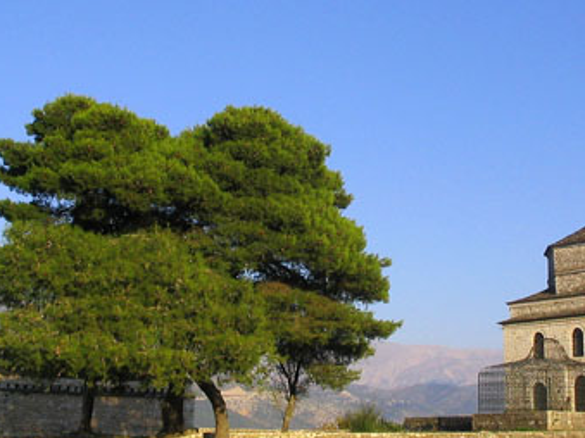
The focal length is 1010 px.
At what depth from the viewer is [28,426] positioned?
144 feet

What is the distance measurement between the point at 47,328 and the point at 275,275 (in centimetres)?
820

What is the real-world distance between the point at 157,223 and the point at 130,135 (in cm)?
302

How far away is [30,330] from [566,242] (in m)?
32.2

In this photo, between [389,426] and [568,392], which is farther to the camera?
[568,392]

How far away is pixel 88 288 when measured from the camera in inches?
1169

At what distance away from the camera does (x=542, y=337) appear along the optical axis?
52.1m

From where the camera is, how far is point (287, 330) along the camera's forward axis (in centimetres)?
3168

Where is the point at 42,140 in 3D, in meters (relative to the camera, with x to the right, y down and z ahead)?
(-8.40, -2.65, 34.38)

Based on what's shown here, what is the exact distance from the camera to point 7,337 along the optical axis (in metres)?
28.8

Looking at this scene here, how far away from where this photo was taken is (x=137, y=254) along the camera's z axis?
30.3m

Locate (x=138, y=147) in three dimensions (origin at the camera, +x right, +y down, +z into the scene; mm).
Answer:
(-5042, -2364, 33422)

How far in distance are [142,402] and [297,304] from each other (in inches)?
648

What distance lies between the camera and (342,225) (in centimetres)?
3362

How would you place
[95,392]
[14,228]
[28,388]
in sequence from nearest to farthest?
[14,228], [95,392], [28,388]

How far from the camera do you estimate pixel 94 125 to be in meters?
33.2

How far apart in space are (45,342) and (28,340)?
0.53m

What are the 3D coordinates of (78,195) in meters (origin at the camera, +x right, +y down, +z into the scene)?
(-6.84, -0.76, 32.72)

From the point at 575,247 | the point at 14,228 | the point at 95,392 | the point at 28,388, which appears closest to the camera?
the point at 14,228

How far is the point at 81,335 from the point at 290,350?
311 inches

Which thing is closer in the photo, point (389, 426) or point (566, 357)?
point (389, 426)

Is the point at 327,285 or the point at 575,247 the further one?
the point at 575,247

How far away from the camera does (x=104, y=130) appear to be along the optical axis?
1312 inches
